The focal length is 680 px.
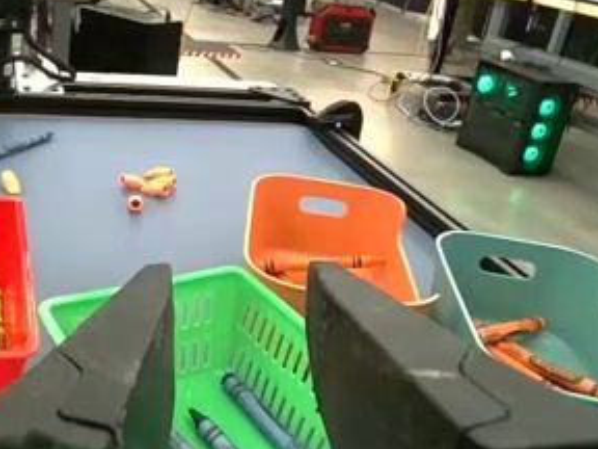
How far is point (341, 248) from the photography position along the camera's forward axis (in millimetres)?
493

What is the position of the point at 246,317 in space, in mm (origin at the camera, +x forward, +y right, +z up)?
(347, -28, -47)

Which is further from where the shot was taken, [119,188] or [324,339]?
[119,188]

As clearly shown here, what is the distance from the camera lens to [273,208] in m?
0.48

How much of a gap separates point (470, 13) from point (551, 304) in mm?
4748

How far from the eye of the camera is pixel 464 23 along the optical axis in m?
4.89

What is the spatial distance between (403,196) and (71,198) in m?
0.29

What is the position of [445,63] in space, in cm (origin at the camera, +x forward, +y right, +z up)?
(504.0, 101.6, 115.7)

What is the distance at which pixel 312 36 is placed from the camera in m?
5.32

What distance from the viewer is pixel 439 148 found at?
13.675 ft

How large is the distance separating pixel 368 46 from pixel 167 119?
509.1 cm

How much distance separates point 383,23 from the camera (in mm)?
5645

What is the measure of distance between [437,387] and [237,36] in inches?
198.33

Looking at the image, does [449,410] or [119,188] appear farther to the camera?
[119,188]

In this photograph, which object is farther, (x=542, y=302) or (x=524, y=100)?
(x=524, y=100)

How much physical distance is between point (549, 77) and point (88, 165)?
3.53 metres

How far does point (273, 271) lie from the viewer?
0.46 meters

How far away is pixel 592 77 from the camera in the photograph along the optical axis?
366.0 cm

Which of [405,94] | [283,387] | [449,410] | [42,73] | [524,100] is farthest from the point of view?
[405,94]

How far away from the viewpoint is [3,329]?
344 mm

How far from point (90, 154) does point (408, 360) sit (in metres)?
0.58

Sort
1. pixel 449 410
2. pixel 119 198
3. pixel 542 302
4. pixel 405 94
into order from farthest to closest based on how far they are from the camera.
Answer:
1. pixel 405 94
2. pixel 119 198
3. pixel 542 302
4. pixel 449 410

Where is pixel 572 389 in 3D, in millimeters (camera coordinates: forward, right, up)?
(392, 141, -87)
